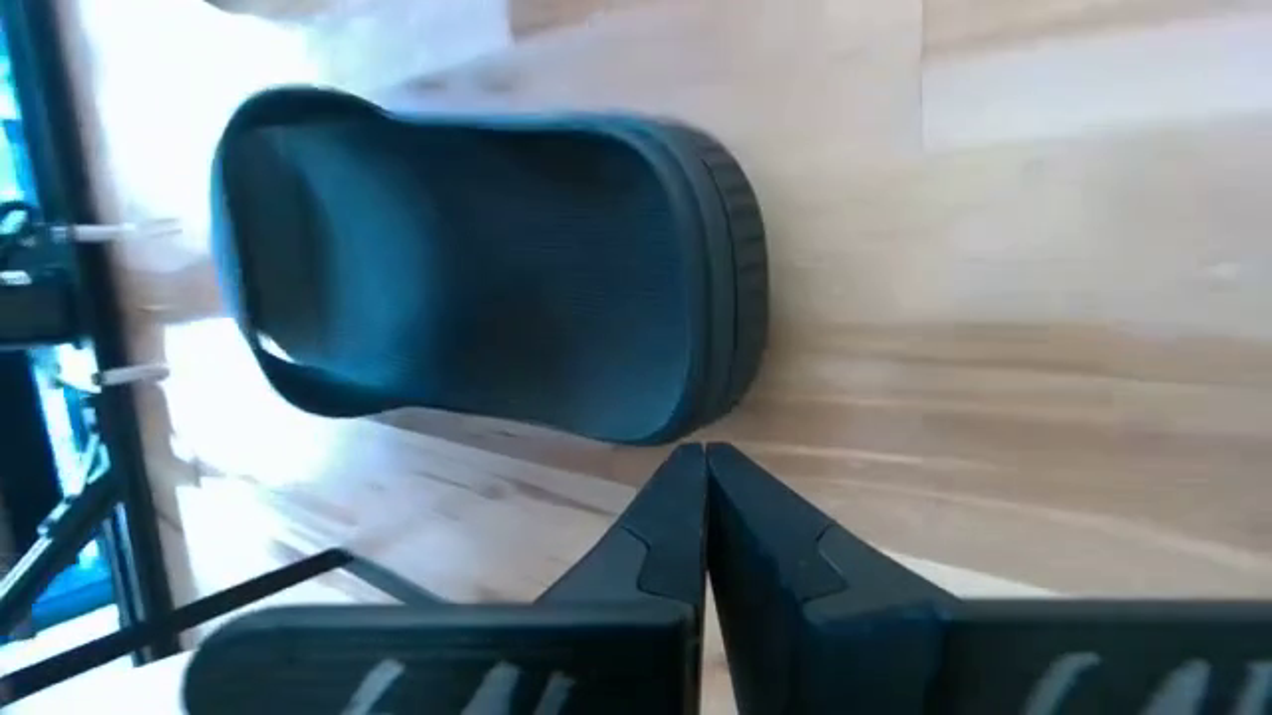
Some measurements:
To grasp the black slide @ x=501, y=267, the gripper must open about 8 cm.
